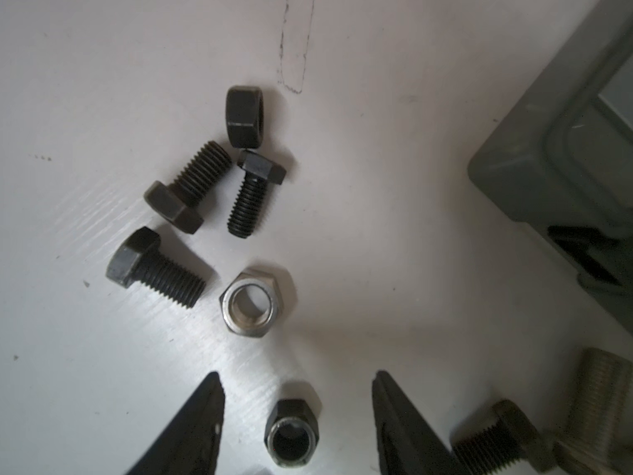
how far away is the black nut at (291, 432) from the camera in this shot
roughly 121 millimetres
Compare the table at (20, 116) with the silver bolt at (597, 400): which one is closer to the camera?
the table
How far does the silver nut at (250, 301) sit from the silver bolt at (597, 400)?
roughly 156 millimetres
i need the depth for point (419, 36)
roughly 131 millimetres
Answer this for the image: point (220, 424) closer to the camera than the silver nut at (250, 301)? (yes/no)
yes
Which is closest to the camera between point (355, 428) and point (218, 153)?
point (218, 153)
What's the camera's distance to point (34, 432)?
roughly 114 millimetres
